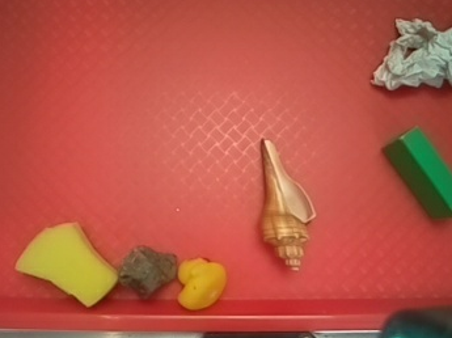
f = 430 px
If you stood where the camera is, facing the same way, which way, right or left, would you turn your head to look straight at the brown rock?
left

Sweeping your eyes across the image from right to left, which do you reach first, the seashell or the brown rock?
the seashell

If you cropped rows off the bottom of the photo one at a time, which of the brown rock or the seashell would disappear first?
the brown rock

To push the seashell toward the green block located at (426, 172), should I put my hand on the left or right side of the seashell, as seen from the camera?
left

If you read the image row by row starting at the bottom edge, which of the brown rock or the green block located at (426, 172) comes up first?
the brown rock

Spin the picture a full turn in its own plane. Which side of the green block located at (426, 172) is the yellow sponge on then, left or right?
left

